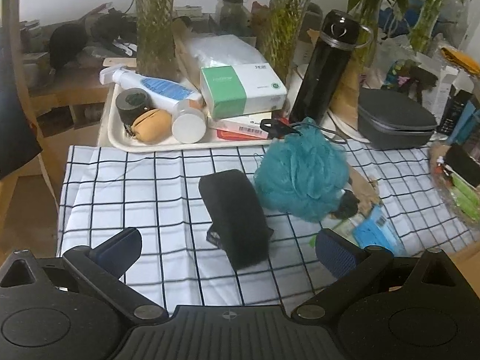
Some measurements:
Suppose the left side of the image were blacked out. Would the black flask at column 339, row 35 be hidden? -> no
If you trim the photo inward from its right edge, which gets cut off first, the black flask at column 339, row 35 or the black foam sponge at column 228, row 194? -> the black flask
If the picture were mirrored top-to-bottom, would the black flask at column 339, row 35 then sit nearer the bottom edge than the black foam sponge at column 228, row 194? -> yes
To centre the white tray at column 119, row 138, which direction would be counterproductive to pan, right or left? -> right
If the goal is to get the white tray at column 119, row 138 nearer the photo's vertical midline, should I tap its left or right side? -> left
